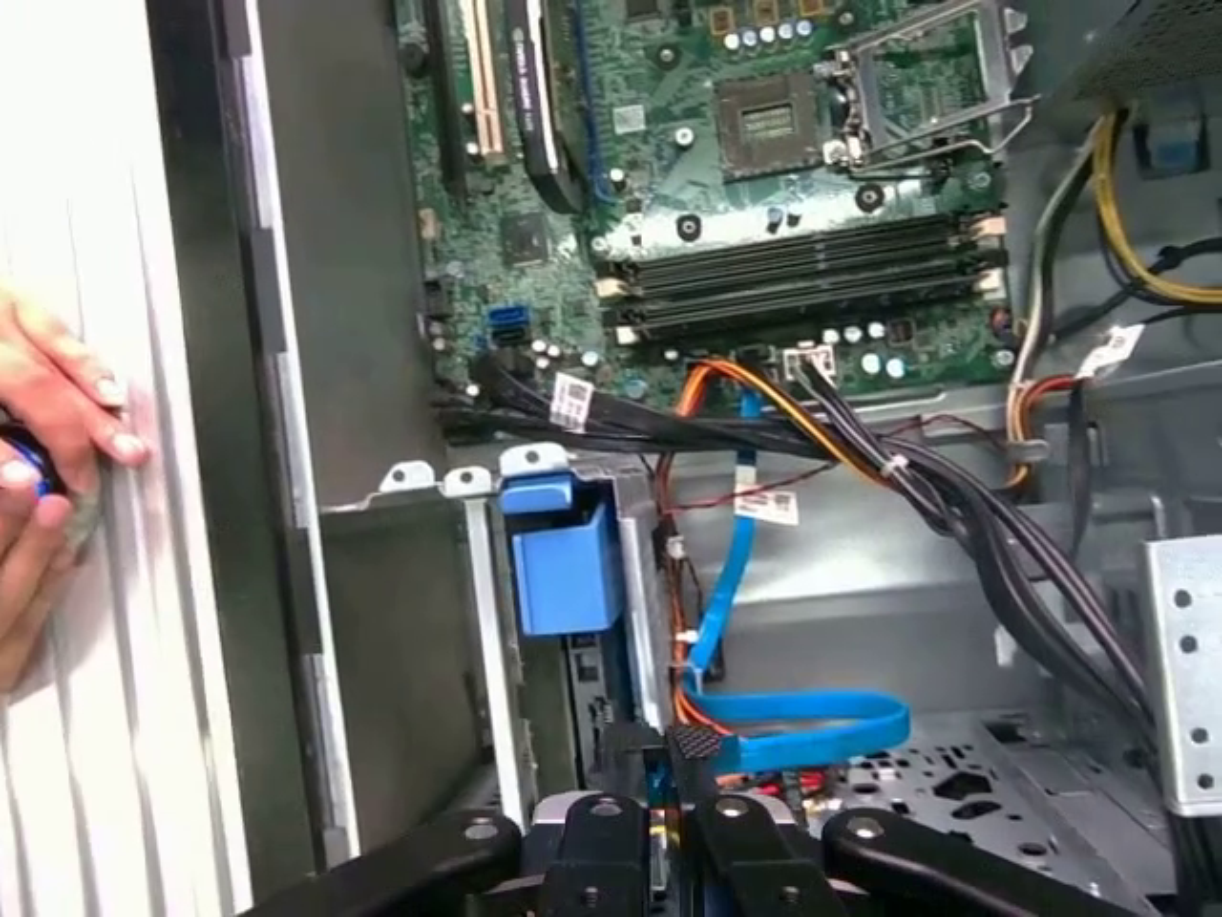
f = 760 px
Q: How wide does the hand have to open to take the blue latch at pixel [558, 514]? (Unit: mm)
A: 29 mm
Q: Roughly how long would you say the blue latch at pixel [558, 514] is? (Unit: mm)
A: 40 mm
